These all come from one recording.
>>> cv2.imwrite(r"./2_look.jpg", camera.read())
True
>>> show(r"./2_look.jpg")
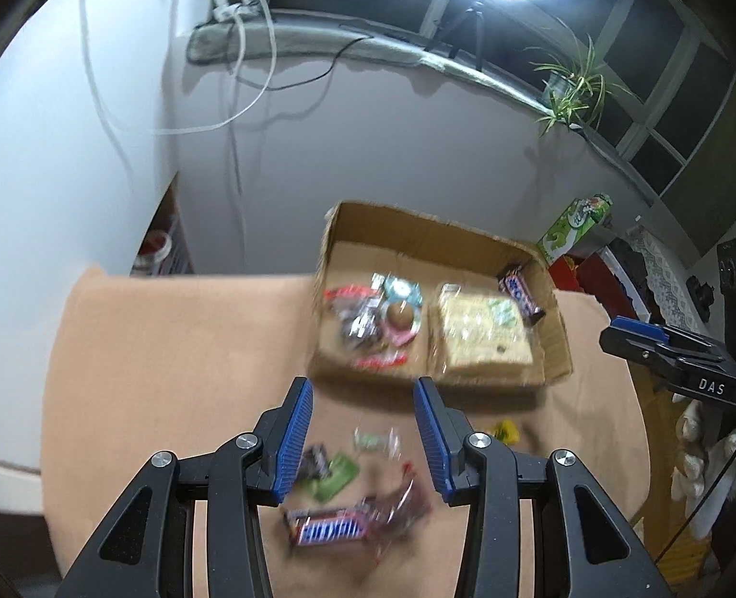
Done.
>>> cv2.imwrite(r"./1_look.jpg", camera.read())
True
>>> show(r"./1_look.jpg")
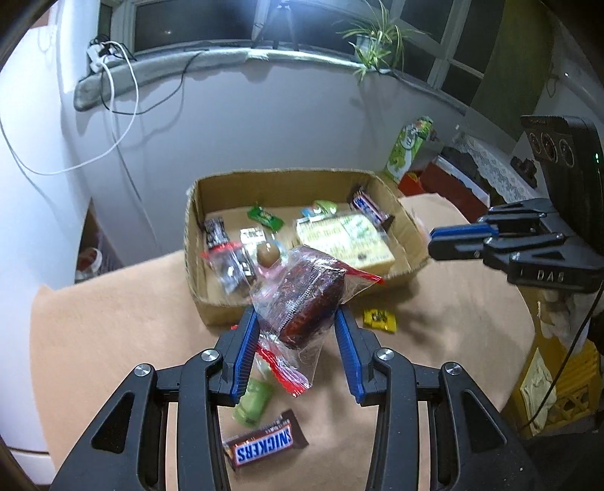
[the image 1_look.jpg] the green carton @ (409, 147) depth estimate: 775 mm
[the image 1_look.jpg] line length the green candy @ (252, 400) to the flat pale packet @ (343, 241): 187 mm
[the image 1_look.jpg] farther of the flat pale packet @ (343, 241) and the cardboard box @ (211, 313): The flat pale packet
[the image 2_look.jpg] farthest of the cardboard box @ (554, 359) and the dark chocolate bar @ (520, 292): The dark chocolate bar
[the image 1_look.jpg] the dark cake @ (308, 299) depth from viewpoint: 104 mm
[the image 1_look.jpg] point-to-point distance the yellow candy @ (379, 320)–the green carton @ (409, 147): 805 mm
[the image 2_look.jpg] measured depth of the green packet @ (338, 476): 194 mm
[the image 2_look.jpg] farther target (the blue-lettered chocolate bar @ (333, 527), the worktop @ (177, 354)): The worktop
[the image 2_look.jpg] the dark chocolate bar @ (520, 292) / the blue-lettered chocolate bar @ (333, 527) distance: 304 mm
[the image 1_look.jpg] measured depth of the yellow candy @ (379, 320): 239 mm
